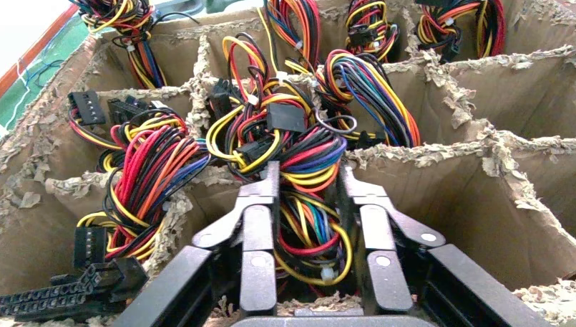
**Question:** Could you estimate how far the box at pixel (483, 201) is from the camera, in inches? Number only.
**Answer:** 6.9

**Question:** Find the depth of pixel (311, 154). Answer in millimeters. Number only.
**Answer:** 147

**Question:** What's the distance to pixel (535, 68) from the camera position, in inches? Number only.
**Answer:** 8.6

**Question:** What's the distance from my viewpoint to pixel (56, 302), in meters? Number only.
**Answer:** 0.124

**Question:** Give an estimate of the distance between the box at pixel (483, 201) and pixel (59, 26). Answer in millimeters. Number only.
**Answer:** 3822

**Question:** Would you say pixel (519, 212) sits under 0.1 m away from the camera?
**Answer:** nope

